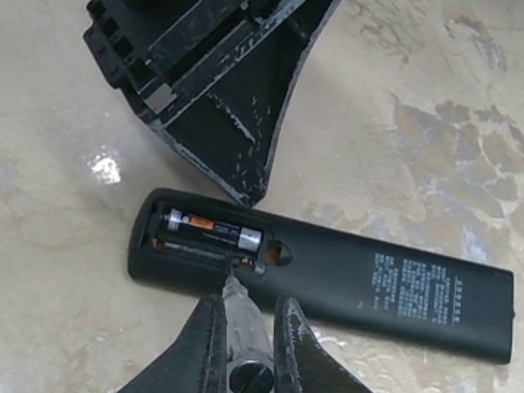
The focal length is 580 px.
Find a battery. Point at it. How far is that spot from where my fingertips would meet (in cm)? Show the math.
Where the fingertips would meet: at (251, 311), depth ≈ 14.9 cm
Battery: at (234, 236), depth ≈ 26.2 cm
Forward = object depth − fingertip depth = 26.2 − 14.9 = 11.3 cm
Right of the fingertips ≈ -0.9 cm
Down from the fingertips ≈ -2.0 cm
Straight-line distance = √(forward² + right² + down²) = √(11.3² + (-0.9)² + (-2.0)²) = 11.5 cm
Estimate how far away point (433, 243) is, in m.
0.296
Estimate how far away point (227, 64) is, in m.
0.191
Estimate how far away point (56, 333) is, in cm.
25.5
